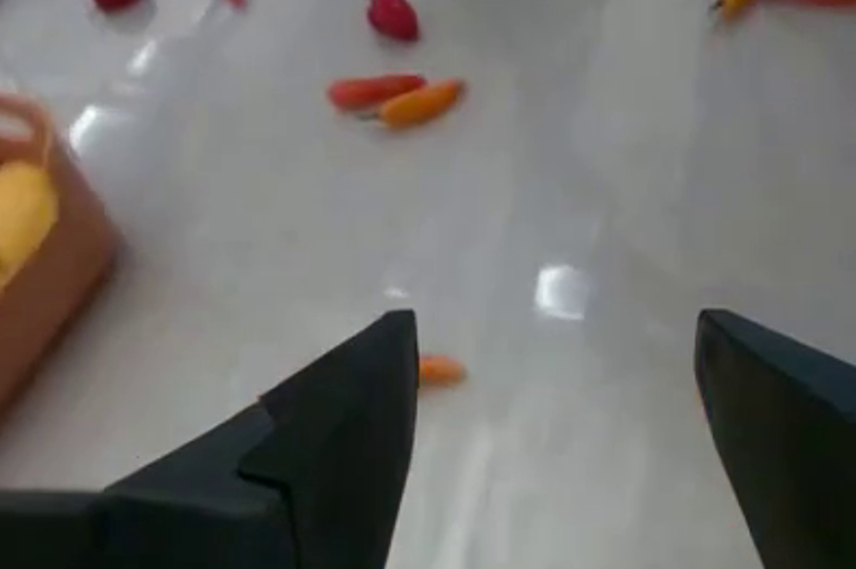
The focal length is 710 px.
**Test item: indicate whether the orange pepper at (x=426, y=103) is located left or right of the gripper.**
Left, judging by the image.

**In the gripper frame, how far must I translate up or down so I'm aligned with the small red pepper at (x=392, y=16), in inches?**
The gripper should go 1.3 in up.

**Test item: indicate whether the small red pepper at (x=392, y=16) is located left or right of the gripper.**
Left, judging by the image.

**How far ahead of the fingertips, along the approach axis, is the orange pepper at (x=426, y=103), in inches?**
Close to 11.5 in.

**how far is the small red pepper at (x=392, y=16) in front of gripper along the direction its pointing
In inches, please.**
Approx. 13.6 in.

